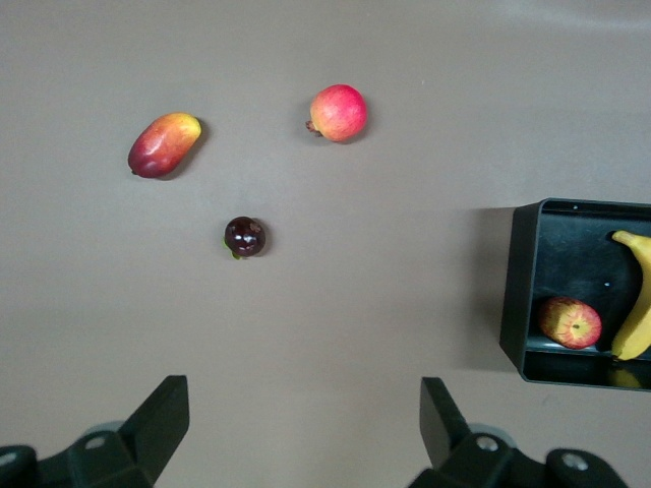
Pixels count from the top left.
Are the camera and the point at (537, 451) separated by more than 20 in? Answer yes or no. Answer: yes
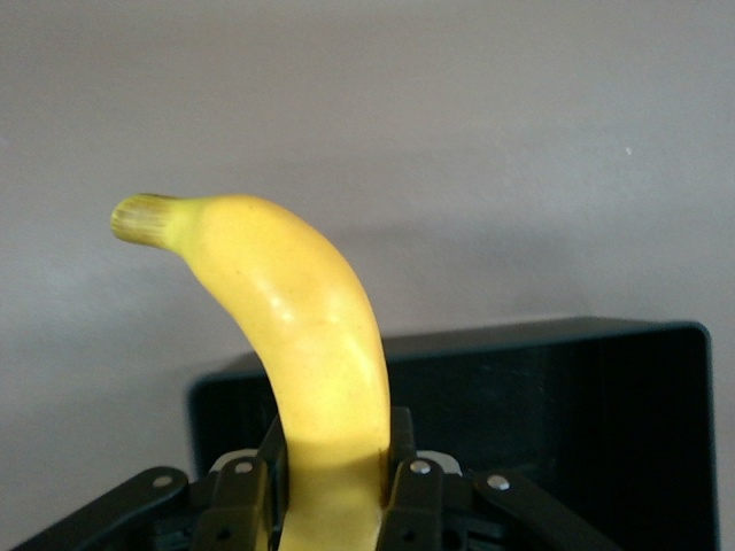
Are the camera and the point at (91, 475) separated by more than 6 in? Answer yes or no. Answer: yes
